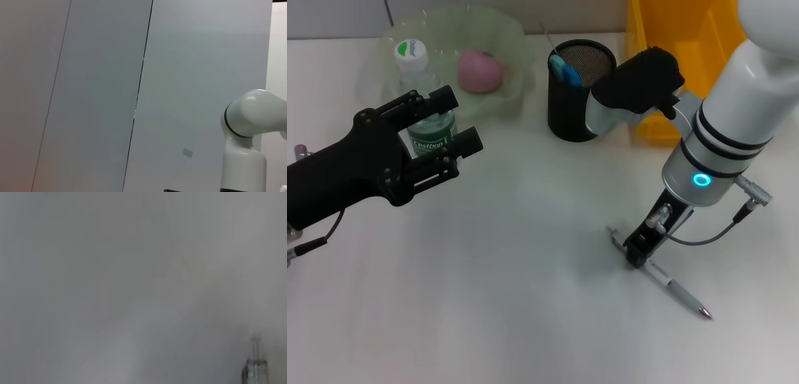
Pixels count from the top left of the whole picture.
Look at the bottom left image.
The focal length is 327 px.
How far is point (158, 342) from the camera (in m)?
0.195
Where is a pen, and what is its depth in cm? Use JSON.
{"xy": [256, 378], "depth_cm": 18.4}
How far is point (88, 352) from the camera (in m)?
0.200
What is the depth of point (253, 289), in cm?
19.1
